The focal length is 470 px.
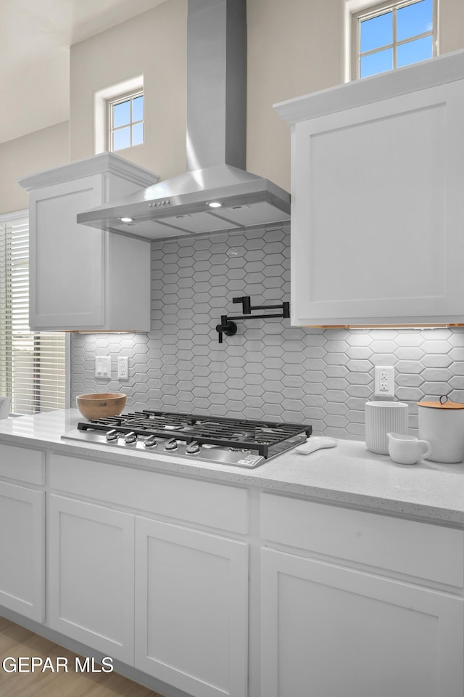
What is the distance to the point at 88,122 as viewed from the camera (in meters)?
2.91

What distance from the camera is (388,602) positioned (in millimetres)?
1295

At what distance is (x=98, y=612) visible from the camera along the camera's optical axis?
186 centimetres

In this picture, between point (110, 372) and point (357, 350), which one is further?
point (110, 372)

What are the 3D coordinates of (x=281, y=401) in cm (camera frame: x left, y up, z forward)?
(-23, -25, 222)

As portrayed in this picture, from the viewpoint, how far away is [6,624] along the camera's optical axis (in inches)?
88.5

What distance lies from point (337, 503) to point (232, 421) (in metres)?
0.88

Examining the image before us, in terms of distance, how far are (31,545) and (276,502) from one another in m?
1.24

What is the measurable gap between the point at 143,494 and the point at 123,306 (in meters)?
1.08

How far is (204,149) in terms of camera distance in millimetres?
2262

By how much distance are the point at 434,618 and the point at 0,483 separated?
1.88 meters

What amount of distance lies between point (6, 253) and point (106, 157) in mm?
2142

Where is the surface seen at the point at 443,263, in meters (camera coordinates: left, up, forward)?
(-0.70, 0.28, 1.57)

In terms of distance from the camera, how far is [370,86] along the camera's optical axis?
1662 mm

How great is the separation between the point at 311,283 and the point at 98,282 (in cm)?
115

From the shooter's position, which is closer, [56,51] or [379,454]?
[379,454]

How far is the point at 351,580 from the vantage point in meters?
1.34

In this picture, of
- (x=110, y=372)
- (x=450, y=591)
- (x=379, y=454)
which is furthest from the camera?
(x=110, y=372)

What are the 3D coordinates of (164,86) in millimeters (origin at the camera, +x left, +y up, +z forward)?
(373, 1439, 2598)

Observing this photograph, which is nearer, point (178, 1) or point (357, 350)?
point (357, 350)

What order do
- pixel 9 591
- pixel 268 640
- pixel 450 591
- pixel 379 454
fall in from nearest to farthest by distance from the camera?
pixel 450 591
pixel 268 640
pixel 379 454
pixel 9 591

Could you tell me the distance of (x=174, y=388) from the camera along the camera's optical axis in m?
2.55

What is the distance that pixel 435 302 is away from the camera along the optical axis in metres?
1.58
